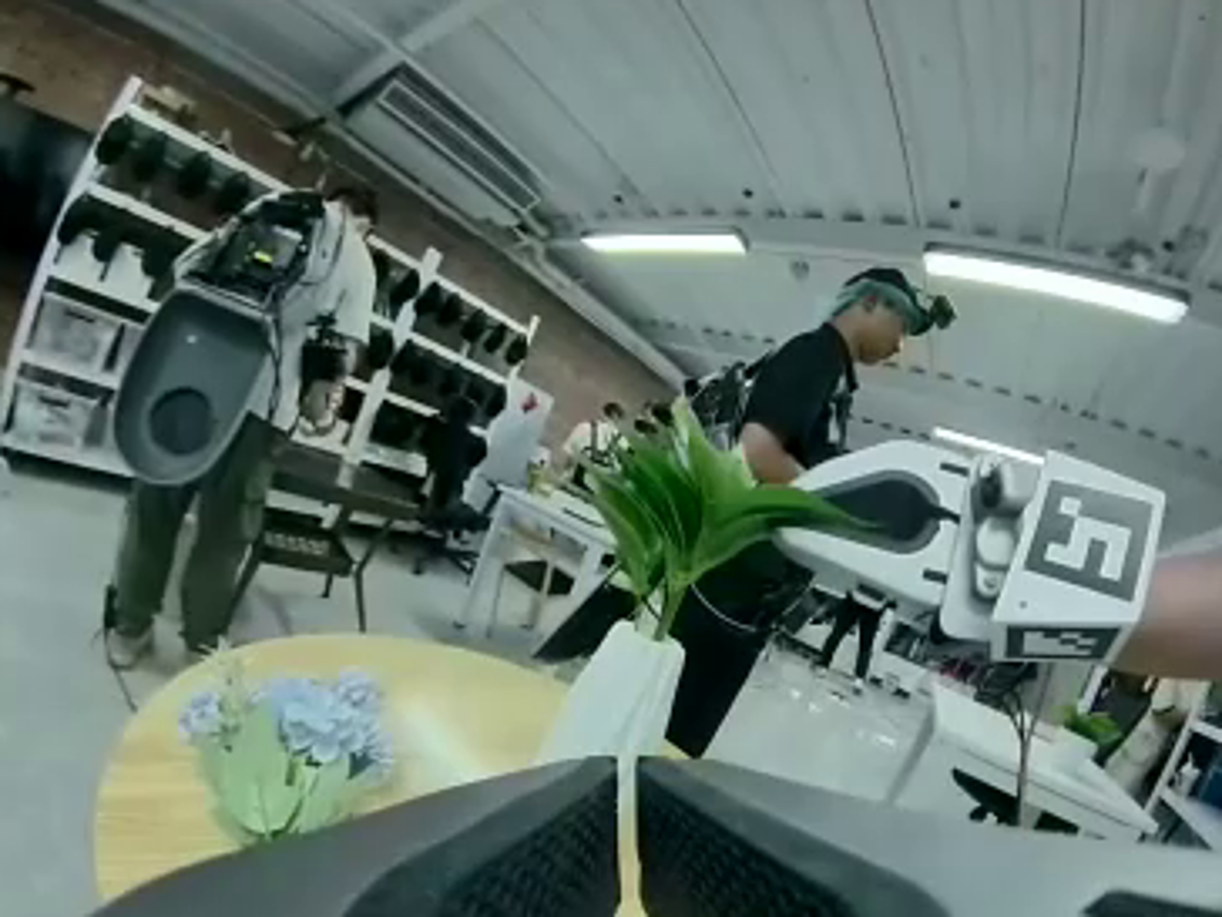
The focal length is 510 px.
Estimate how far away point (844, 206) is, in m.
2.397
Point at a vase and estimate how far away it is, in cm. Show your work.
Pixel: (619, 707)
Endpoints: (572, 683), (665, 730)
Size in pixels = √((665 - 572)² + (730 - 683)²) = 104 px
Actual size ≈ 6.3 cm
Depth = focal length × actual size / size in pixels = 510 × 6.3 / 104 = 30.9 cm
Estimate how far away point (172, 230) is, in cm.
187.0
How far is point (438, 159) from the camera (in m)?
2.871
